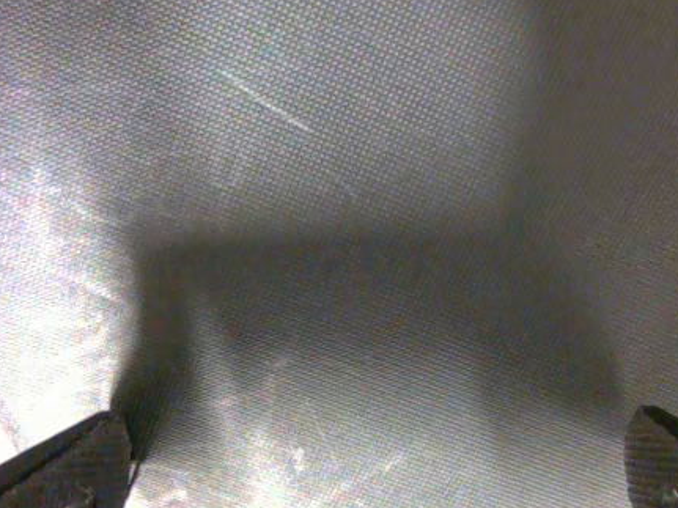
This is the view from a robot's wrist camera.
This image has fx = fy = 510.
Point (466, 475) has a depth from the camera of 10.3 centimeters.
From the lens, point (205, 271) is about 9.5 centimeters away.
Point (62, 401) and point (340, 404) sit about 5.5 centimeters from each other.
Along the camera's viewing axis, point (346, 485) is 10.4 centimeters out.
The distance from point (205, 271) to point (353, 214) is 2.9 centimeters.
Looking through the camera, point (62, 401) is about 10.3 centimeters away.
